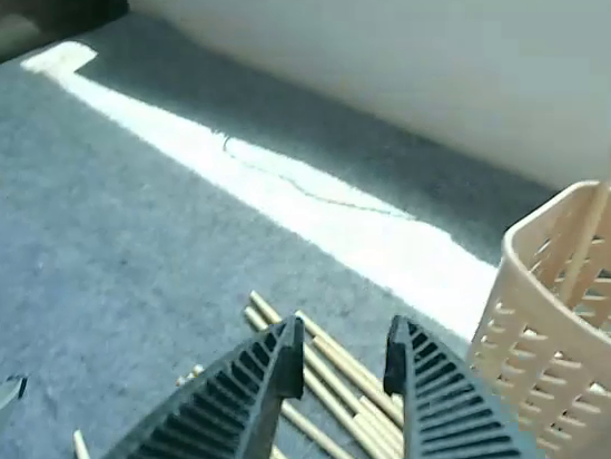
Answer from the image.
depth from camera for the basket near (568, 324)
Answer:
Its depth is about 18.9 cm.
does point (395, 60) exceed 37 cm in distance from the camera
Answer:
yes
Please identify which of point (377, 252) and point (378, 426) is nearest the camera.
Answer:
point (378, 426)
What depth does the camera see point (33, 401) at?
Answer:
Looks like 32.1 cm.
